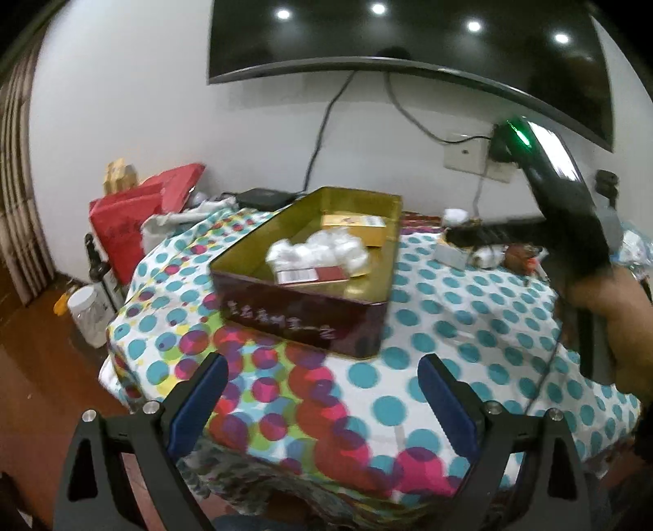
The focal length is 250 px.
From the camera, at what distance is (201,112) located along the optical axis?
0.498m

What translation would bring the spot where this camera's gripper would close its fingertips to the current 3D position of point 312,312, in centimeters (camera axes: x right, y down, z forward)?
(-0.7, -1.3, 5.0)

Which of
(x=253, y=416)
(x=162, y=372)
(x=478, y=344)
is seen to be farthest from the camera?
(x=478, y=344)

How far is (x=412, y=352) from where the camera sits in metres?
0.197

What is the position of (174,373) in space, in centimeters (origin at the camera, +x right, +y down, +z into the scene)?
(-12.0, 7.4, 16.8)

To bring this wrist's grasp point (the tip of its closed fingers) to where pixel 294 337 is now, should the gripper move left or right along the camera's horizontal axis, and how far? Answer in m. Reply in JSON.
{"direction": "left", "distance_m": 0.023}

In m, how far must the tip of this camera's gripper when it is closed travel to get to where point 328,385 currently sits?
0.057

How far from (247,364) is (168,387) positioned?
0.229 feet

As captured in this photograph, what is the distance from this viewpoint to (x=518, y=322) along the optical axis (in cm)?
22.1

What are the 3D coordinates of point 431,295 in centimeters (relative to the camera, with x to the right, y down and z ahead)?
(12.4, 1.6, 26.5)

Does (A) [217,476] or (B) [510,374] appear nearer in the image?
(B) [510,374]

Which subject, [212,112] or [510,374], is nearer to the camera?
[510,374]

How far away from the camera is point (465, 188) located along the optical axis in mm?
471

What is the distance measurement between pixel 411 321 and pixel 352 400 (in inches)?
4.17

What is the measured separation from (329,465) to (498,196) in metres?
0.609

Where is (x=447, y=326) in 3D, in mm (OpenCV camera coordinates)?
(124, 44, 223)

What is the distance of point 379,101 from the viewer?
41.8cm

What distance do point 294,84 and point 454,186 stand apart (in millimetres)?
426

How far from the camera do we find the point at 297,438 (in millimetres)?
135

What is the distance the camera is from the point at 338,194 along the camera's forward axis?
1.519 feet

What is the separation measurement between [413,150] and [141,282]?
1.907ft

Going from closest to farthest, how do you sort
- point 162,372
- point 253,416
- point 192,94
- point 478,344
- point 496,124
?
point 253,416 < point 162,372 < point 478,344 < point 496,124 < point 192,94

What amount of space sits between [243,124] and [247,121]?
1.2 centimetres

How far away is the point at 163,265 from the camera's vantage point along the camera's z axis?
34.2cm

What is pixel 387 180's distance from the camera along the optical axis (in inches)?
20.12

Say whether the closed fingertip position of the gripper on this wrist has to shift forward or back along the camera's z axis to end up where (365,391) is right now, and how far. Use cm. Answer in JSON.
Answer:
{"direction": "forward", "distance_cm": 3.6}

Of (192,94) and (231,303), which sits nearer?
(231,303)
